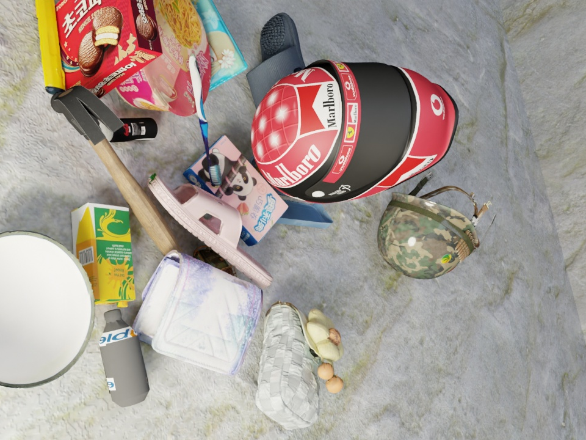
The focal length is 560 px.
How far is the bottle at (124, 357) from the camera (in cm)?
65.8
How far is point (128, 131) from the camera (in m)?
0.75
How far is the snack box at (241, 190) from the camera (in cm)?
85.7
